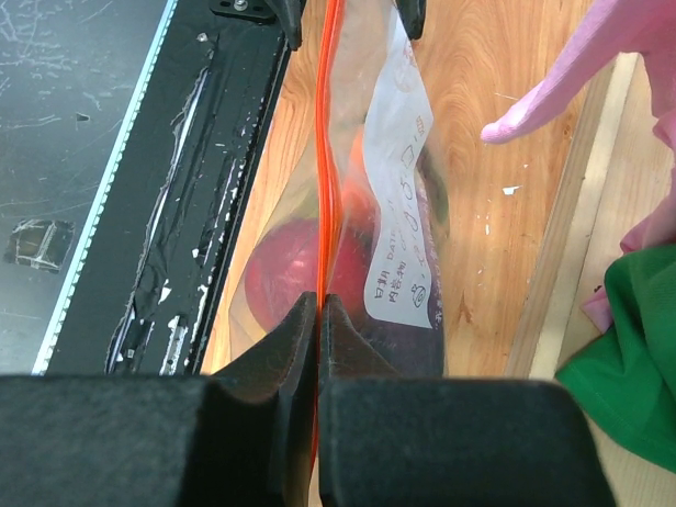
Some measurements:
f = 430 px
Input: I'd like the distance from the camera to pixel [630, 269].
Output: Estimated at 248 mm.
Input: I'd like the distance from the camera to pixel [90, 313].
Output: Estimated at 366 mm.
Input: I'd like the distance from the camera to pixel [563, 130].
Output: Estimated at 385 mm.
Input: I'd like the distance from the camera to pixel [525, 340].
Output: Estimated at 319 mm.
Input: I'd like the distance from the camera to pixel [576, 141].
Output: Estimated at 368 mm.
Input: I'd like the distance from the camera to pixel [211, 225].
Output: Estimated at 383 mm.
